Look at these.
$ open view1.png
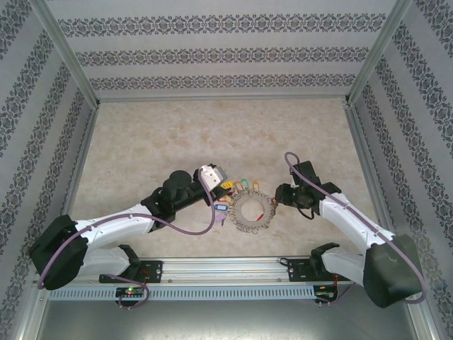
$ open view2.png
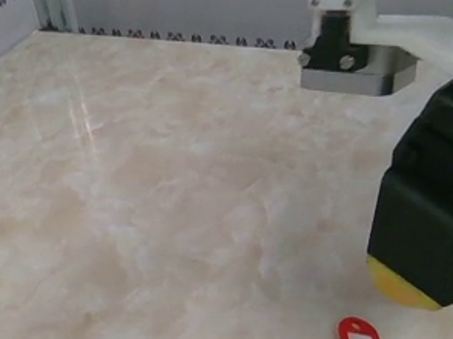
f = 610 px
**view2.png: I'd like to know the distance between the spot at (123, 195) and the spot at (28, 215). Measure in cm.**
approx. 7.6cm

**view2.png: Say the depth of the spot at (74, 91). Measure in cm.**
approx. 62.0cm

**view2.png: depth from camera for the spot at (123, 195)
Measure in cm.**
approx. 46.4cm

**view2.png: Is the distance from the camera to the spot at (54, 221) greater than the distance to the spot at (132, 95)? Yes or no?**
no

